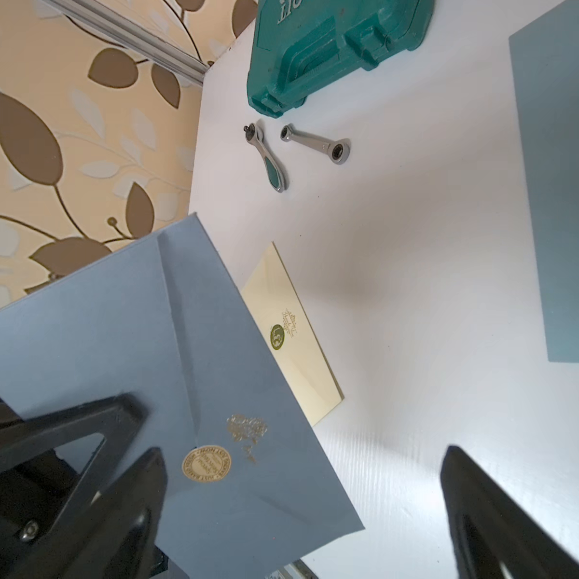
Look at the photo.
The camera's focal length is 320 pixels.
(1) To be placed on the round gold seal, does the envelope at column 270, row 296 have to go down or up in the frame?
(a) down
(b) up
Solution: (a)
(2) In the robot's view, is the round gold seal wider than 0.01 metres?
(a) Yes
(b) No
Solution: (a)
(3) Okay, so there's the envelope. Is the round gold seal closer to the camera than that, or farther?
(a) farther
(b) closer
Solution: (b)
